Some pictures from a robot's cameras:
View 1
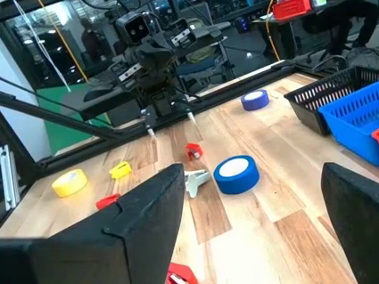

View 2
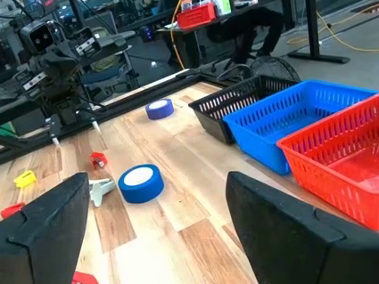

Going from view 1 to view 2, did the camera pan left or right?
right
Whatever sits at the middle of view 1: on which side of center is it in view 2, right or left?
left
